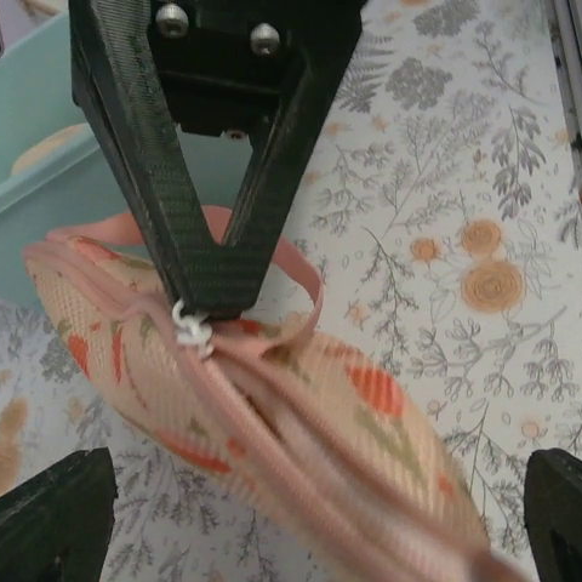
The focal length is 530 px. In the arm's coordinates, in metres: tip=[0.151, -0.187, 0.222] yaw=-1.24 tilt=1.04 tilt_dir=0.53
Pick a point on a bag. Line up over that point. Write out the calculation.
Bag: at (262, 399)
Going straight down, the gripper lands at: (338, 491)
Gap right in the image: about -0.013 m
Gap up in the image: about 0.017 m
Image right, in the arm's axes = (cos(yaw), sin(yaw)) = (cos(-1.24), sin(-1.24)) = (0.325, -0.946)
Image up, in the arm's axes = (-sin(yaw), cos(yaw)) = (0.946, 0.325)
Move = gap right * image right + gap up * image up = -0.013 * (0.325, -0.946) + 0.017 * (0.946, 0.325) = (0.012, 0.018) m
Target = tip + move = (0.151, -0.187) + (0.012, 0.018) = (0.163, -0.169) m
Distance to move = sqrt(0.012^2 + 0.018^2) = 0.022 m
Already lined up (within 0.02 m)? 0.022 >= 0.02, so no
